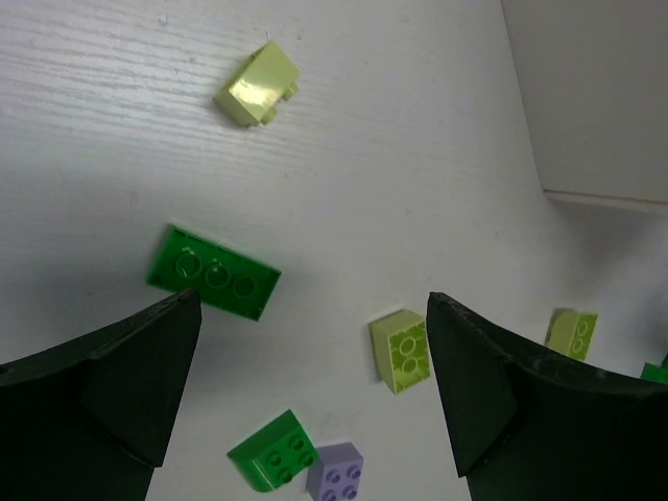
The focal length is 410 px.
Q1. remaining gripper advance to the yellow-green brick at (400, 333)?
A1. 4.9 cm

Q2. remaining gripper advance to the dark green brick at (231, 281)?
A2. 4.7 cm

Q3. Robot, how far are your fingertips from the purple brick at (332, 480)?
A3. 18.2 cm

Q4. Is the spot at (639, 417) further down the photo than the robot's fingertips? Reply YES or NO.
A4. YES

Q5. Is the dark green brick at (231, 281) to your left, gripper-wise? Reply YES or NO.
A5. YES

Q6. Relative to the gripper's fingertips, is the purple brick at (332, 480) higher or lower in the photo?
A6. Lower

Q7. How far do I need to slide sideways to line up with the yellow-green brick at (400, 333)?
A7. Right 5.4 cm

